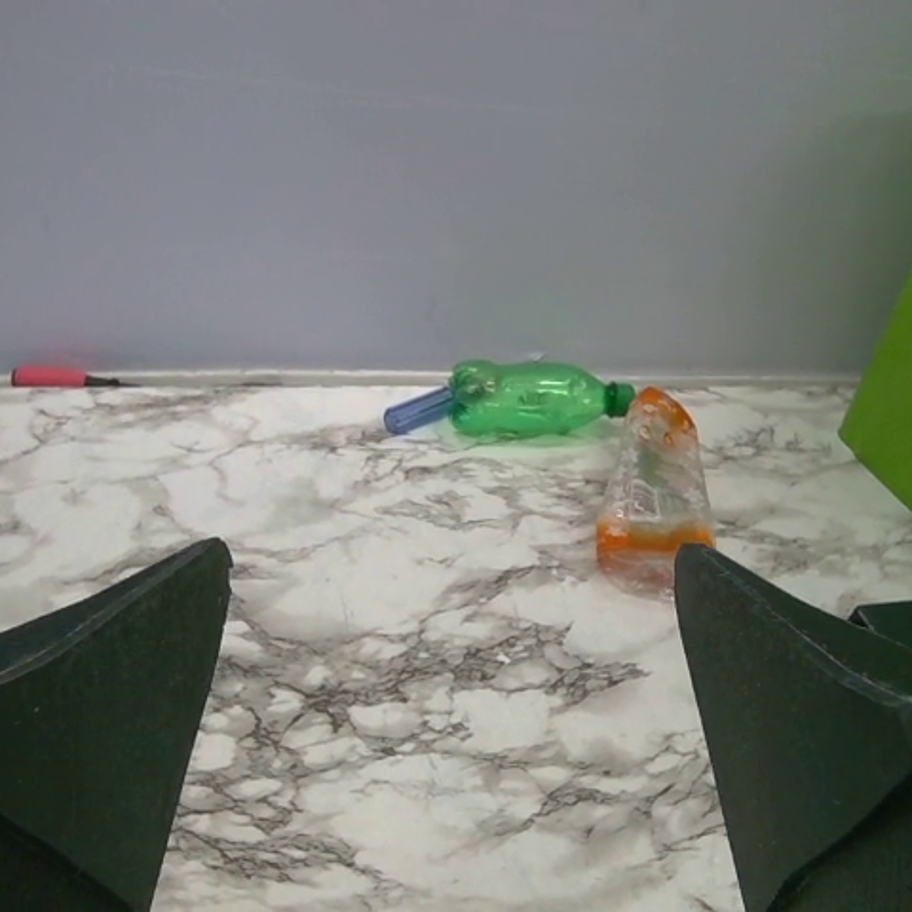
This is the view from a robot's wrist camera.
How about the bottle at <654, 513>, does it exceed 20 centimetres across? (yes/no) no
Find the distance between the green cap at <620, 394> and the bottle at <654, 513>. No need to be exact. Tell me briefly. Best guess: 15 centimetres.
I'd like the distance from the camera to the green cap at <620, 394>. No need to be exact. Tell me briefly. It's about 65 centimetres away.
